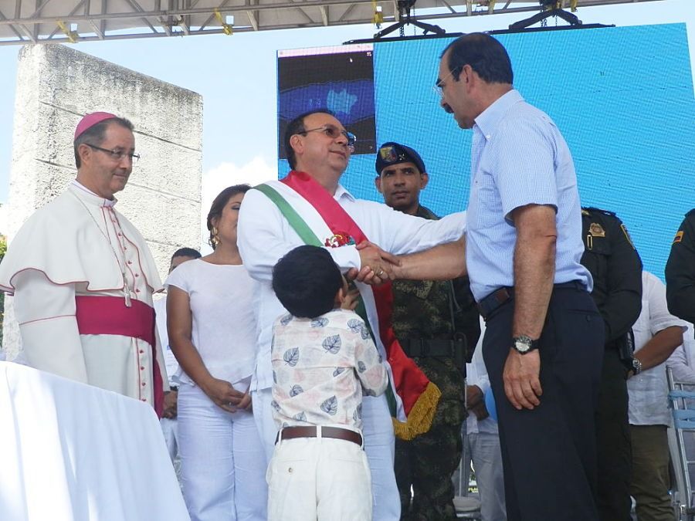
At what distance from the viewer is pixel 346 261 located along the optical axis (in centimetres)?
291

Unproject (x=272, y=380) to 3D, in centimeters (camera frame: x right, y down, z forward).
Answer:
(-26, 41, 292)

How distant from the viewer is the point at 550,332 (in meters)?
2.49

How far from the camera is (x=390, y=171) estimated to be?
4.41 metres

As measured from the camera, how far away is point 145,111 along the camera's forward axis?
9.56 metres

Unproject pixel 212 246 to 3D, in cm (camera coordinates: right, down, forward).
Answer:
(-70, -7, 438)

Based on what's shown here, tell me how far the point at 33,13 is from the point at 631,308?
5549 millimetres

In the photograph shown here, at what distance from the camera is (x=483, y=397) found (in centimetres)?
468

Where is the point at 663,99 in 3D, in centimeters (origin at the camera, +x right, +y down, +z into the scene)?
(230, -117, 615)

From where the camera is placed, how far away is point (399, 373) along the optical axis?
3090 mm

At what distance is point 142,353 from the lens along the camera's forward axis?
3.23 m

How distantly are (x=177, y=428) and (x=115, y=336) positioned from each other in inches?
35.5

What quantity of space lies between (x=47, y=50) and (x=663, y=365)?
6875 mm

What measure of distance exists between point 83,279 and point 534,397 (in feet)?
5.37

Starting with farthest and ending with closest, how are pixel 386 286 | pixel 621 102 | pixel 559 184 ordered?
pixel 621 102 > pixel 386 286 > pixel 559 184

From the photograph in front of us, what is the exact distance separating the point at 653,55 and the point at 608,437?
374cm

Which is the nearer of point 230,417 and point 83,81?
point 230,417

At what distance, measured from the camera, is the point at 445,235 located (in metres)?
3.24

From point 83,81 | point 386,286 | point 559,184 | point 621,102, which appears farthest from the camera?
point 83,81

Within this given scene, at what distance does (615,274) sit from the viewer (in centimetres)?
372

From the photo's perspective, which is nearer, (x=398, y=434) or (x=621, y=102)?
(x=398, y=434)

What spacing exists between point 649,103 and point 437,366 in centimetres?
330
